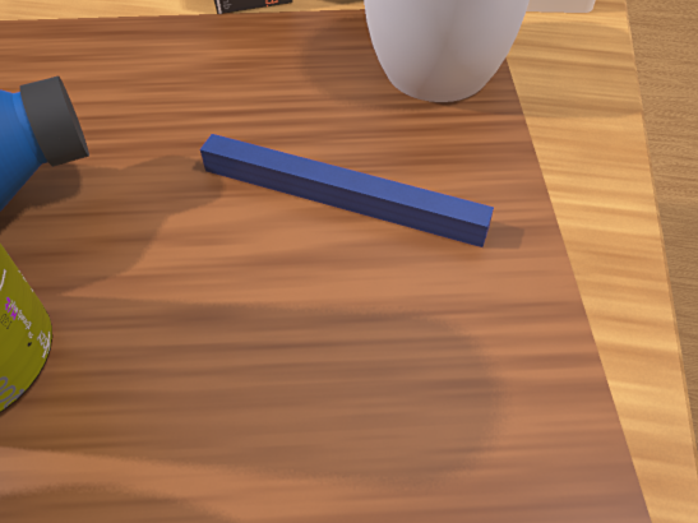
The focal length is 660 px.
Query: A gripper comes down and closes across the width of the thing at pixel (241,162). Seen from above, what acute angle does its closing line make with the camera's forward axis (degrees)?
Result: 21°.
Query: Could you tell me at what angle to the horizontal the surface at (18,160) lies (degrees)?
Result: 88°.
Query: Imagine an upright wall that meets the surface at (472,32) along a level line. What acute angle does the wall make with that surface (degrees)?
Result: 4°.
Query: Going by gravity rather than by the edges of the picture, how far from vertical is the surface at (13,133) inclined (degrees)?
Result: 30°.
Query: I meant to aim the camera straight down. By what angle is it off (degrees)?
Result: 37°.
